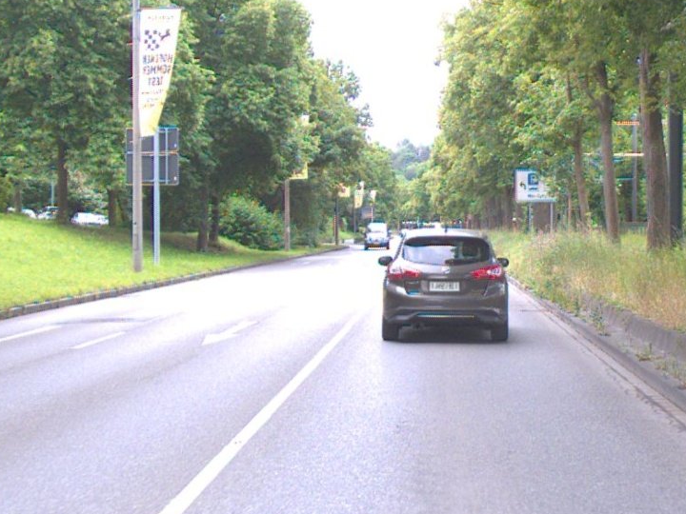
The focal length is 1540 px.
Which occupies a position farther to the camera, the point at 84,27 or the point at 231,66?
the point at 231,66

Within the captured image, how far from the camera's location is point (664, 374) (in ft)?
49.8

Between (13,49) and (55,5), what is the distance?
2.77 m

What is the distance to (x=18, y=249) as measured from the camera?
4615 centimetres

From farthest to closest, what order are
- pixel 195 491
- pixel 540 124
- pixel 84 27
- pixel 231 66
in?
pixel 231 66 → pixel 84 27 → pixel 540 124 → pixel 195 491

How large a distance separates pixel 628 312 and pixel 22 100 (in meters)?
40.0

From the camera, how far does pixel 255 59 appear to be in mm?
70585

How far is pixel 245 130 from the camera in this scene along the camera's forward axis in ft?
239

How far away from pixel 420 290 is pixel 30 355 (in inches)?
199

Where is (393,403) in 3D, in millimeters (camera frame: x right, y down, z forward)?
(470, 1287, 14248)

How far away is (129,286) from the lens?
3984 cm

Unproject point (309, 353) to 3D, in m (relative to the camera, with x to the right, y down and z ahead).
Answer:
(-0.40, 1.14, 19.14)

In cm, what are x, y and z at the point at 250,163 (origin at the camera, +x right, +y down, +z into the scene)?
(-440, -427, 7387)

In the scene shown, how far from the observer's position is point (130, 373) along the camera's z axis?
16804 mm

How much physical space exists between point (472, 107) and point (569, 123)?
1532 cm

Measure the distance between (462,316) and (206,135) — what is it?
159ft

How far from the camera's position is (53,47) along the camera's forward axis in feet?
186

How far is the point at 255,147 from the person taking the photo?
7658 centimetres

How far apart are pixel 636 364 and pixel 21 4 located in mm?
44160

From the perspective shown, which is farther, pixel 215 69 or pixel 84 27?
pixel 215 69

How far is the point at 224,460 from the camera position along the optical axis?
409 inches

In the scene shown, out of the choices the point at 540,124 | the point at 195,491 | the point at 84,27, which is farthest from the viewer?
the point at 84,27
